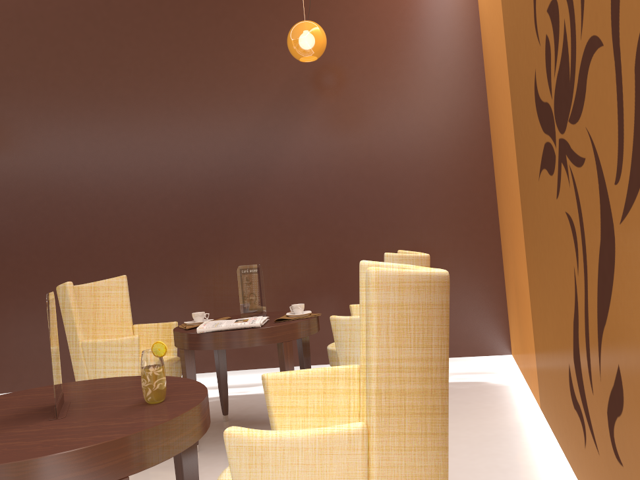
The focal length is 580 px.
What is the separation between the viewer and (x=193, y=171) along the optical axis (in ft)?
16.6

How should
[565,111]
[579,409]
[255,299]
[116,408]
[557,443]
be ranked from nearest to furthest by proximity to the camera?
[116,408] → [565,111] → [579,409] → [557,443] → [255,299]

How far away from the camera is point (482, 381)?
4.28 m

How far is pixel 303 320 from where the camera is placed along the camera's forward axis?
10.8ft

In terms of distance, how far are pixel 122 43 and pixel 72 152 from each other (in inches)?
41.1

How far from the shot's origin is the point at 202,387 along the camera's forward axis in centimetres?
179

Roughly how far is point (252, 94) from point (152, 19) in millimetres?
1109

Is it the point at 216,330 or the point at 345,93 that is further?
the point at 345,93

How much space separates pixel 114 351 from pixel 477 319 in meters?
2.80

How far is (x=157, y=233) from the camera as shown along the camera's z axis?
16.6 ft

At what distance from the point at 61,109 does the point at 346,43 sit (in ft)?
8.27

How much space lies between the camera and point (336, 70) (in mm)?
4914

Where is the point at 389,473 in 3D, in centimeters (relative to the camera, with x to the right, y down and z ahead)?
(15, 52, 129)

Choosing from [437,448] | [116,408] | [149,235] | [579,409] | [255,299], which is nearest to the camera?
[437,448]

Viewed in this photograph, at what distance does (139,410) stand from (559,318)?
1605mm

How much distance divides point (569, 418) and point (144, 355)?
1657mm

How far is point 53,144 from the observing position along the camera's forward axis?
5054mm

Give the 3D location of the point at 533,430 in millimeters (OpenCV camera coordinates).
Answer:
(1140, 1019, 3121)

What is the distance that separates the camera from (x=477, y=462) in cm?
275

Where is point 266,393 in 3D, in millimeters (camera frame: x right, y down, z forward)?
(-172, 497, 1885)

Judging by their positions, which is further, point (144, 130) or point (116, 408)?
point (144, 130)

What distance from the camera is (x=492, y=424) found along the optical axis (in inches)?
130

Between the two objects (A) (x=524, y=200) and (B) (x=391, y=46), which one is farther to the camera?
(B) (x=391, y=46)
